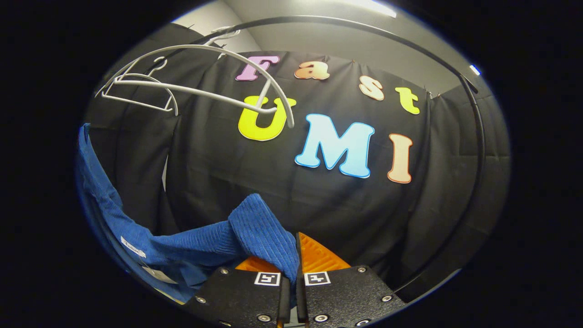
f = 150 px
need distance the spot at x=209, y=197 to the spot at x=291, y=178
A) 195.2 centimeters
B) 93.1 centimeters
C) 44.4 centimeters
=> C)
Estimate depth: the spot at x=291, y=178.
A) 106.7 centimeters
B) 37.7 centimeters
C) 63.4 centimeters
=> C)
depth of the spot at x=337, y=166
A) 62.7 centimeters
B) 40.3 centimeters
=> A)
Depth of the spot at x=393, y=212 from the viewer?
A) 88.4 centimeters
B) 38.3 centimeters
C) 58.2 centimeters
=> C)
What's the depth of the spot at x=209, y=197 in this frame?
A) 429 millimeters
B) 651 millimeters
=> B)
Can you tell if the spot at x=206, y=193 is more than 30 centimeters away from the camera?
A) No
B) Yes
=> B)
